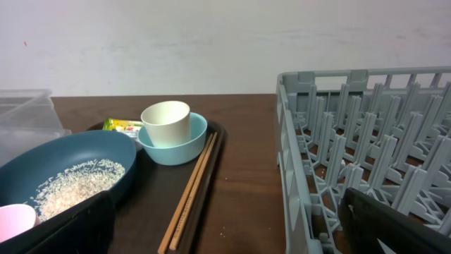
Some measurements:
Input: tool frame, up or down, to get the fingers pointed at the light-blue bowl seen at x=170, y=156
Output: Shift down.
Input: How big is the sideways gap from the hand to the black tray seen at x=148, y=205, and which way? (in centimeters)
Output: 10.4cm to the left.
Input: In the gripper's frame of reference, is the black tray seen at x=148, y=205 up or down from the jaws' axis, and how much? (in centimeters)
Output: Shift 15.7cm down.
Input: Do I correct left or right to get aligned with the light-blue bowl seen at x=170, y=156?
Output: Left, as far as I can tell.
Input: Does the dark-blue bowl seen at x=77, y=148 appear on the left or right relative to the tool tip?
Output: Hmm, left.
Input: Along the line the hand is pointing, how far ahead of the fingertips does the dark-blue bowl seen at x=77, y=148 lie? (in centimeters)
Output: That'd be 27.3cm.
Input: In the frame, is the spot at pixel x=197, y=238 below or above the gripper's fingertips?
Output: The spot at pixel x=197, y=238 appears below the gripper's fingertips in the frame.
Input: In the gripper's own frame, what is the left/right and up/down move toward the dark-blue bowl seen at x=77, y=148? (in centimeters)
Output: Move 25.8cm to the left and 13.1cm down.
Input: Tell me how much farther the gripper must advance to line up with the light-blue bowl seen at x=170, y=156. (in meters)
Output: 0.232m more.
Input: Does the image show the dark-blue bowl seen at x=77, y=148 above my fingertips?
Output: Yes.
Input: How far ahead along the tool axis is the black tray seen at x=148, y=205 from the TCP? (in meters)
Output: Approx. 0.166m.
